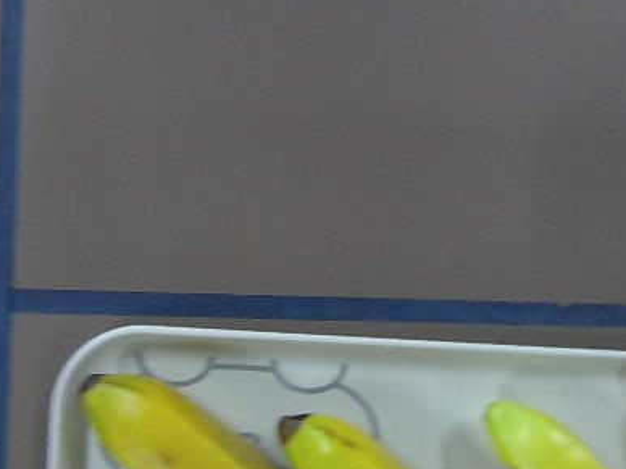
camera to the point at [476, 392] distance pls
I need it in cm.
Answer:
31.2
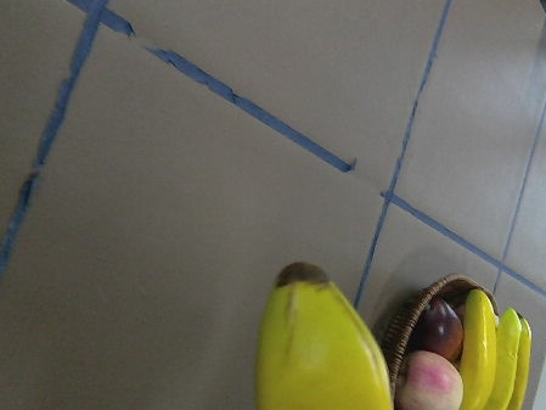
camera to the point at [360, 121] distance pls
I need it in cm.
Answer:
58.0
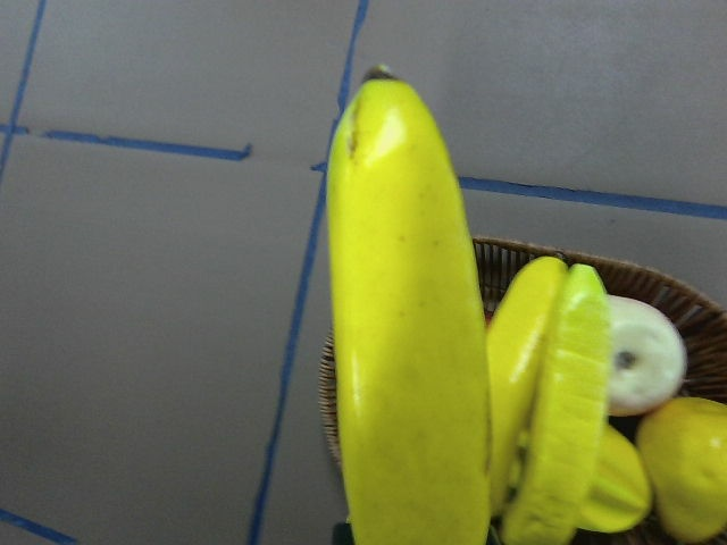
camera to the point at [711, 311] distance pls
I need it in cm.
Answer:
34.4
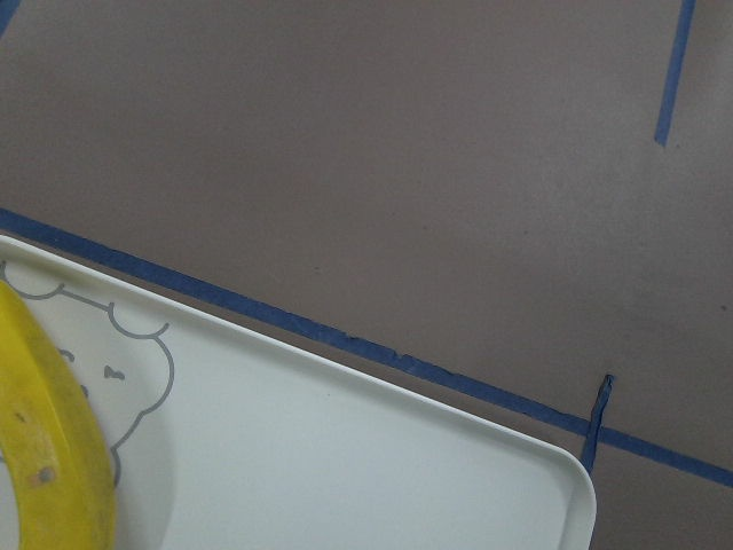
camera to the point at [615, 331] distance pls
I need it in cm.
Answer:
34.4
